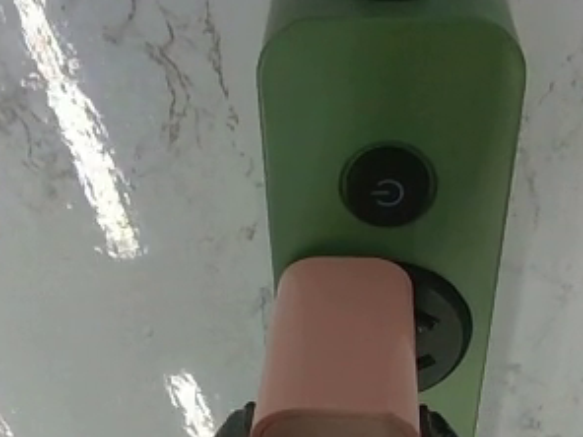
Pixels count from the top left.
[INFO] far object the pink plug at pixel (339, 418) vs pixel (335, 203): pixel (335, 203)
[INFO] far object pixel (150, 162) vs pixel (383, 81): pixel (150, 162)
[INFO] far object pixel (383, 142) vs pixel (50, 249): pixel (50, 249)
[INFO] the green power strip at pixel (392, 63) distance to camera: 13 cm
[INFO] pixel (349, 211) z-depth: 14 cm
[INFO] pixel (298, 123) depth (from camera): 14 cm
